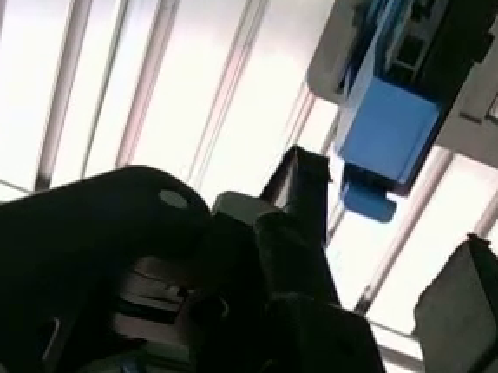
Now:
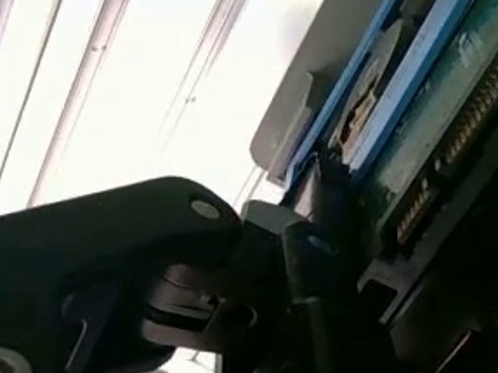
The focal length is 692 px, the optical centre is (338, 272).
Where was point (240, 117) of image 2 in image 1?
[292, 54]
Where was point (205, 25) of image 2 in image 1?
out of view
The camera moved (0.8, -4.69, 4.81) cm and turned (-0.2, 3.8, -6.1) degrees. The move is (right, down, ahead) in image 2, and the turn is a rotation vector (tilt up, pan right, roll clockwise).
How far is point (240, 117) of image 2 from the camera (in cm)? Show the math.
Same point in image 1: (292, 54)
Lens distortion: small
Without the rotation = (292, 54) rotated by (0.2, -3.8, 6.1) degrees = (269, 44)
Shift in y = 44 - 117 = -73 px
Pixels from centre = 44 - 272 = -228 px
Depth = (focal length * move down - pixels from centre * move ahead) / shift = (692 * (-4.69) - (-228) * 4.81) / (-73) = (-3245.48 - (-1096.68)) / (-73) = -2148.8 / (-73) = 29.4 cm
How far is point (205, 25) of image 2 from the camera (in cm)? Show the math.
Same point in image 1: out of view, so can't triangulate
Depth: about 27.5 cm
